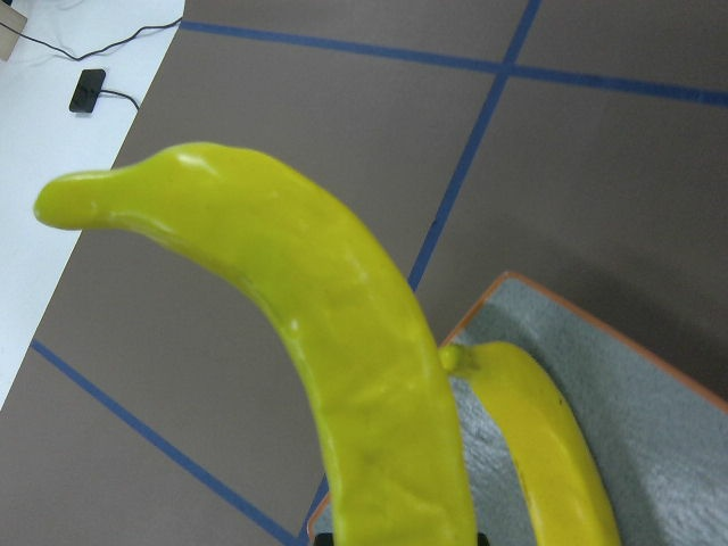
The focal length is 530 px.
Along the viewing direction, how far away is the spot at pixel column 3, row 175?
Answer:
91.2 cm.
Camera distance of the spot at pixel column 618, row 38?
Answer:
38.0 cm.
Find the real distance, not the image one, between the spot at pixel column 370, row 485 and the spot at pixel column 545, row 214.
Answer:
29.2 cm.
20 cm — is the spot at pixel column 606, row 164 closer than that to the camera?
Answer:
Nope.
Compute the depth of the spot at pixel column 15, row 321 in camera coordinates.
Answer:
80.1 cm.
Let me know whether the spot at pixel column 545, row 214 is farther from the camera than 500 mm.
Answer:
Nope.
